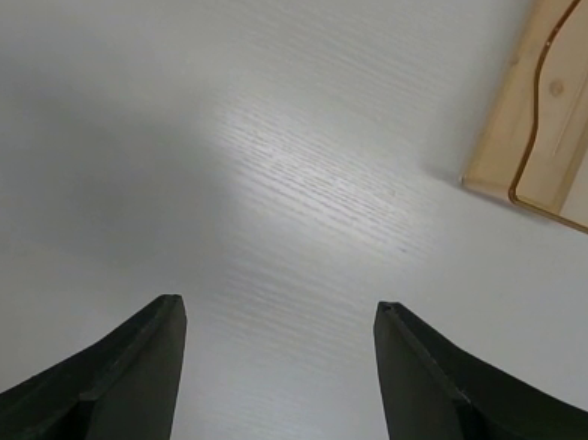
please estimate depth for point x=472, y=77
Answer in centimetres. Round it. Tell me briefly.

35 cm, roughly.

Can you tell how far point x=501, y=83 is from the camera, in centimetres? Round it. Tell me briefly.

Somewhere near 36 cm.

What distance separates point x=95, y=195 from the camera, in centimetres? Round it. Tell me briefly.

Depth: 32 cm.

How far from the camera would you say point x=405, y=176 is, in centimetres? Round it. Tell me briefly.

Depth: 35 cm.

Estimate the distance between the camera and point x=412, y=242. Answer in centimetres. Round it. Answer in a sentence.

It's roughly 36 cm from the lens.

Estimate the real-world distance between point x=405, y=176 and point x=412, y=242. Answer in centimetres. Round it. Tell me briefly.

Roughly 4 cm in a straight line.

